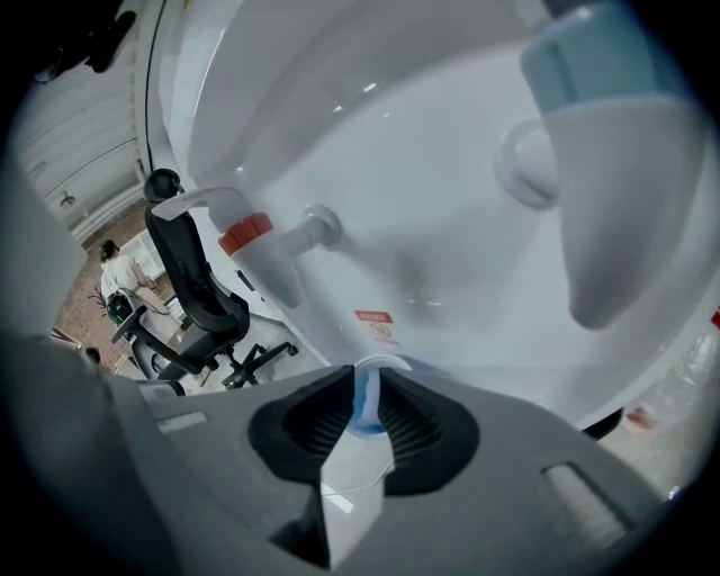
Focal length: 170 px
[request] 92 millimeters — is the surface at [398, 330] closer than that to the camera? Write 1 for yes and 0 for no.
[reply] 0
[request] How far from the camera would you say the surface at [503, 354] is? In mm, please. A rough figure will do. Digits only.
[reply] 85
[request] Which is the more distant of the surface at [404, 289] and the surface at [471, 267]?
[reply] surface at [404, 289]
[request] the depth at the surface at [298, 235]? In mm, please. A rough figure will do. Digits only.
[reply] 85
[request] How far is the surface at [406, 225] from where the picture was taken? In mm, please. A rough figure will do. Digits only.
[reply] 72
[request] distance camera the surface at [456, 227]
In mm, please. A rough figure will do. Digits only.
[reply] 61
